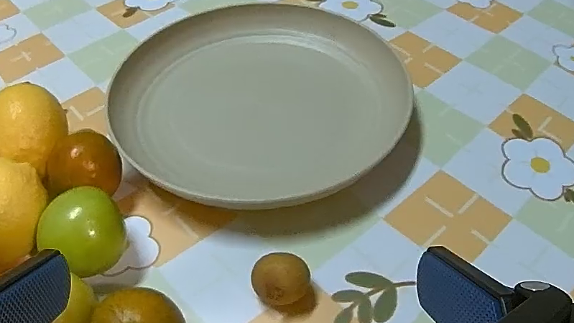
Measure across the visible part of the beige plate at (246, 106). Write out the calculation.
True size ≈ 19.2 cm
Edges: (108, 118), (412, 93)
Apparent size = √((412 − 108)² + (118 − 93)²) = 305 px
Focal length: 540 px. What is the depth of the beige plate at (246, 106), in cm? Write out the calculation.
Depth = focal length × true size ÷ apparent size = 540 × 19.2 ÷ 305 = 34.0 cm
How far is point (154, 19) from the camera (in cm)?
45.6
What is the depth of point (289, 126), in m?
0.341
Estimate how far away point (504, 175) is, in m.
0.303
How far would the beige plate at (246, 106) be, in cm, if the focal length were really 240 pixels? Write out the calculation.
Depth = focal length × true size ÷ apparent size = 240 × 19.2 ÷ 305 = 15.1 cm
